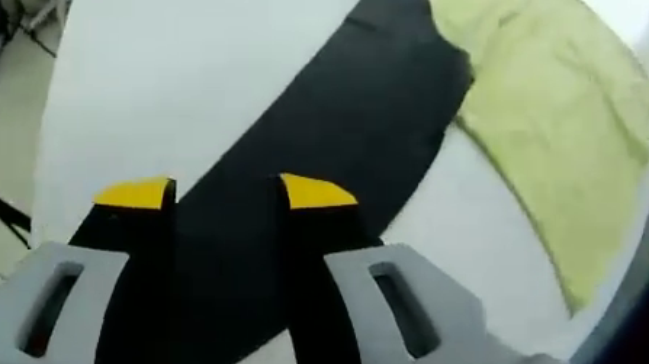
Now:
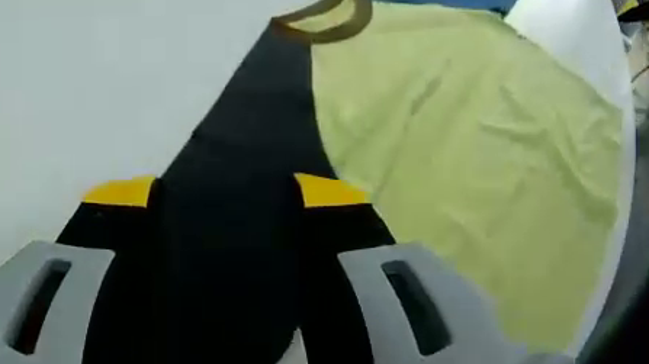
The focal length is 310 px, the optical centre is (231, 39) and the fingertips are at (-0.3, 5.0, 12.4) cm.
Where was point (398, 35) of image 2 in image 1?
out of view
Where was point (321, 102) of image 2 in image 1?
[435, 8]
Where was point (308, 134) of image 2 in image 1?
[427, 27]
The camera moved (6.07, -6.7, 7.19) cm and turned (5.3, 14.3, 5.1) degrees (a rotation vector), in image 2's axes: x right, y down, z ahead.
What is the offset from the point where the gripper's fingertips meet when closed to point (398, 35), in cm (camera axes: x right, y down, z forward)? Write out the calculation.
Match in image 1: out of view, so can't triangulate
Estimated depth: about 28.2 cm
Right of the camera: about 17.0 cm
Down from the camera: about -0.4 cm
Offset = (right, down, depth) - fingertips = (17.0, -0.4, 28.2) - (-0.3, 5.0, 12.4) = (17.3, -5.4, 15.8) cm
Between the fingers? no
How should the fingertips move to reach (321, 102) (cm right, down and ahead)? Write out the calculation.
Match in image 1: (435, 8)
Lens distortion: too large to triangulate
Estimated depth: about 22.7 cm
Right of the camera: about 6.9 cm
Down from the camera: about 4.8 cm
Offset = (right, down, depth) - fingertips = (6.9, 4.8, 22.7) - (-0.3, 5.0, 12.4) = (7.2, -0.2, 10.3) cm
Between the fingers? no
